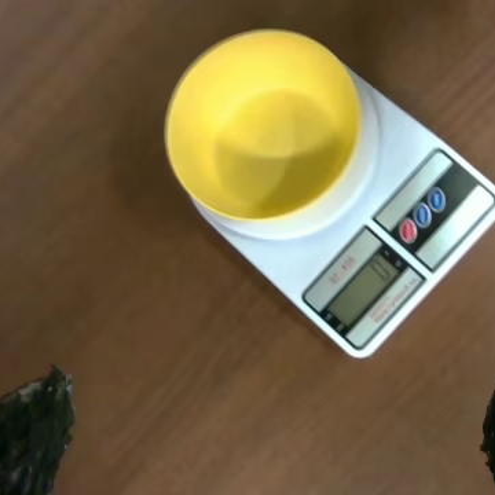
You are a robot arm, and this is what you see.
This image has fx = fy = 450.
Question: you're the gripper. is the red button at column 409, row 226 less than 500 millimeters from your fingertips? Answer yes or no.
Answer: Yes.

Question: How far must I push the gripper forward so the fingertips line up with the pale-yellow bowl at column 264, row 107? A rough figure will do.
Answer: 10 inches.

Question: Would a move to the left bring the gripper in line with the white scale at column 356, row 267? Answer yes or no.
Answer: No.

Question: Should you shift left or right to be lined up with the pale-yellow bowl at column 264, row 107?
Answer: Left.

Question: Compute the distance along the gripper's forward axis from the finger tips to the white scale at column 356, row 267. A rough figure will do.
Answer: 8 inches.

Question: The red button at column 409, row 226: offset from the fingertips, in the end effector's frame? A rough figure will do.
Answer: Right: 3 inches / down: 2 inches / forward: 8 inches.

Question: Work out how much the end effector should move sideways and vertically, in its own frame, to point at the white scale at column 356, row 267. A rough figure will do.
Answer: Right: 2 inches / down: 3 inches.

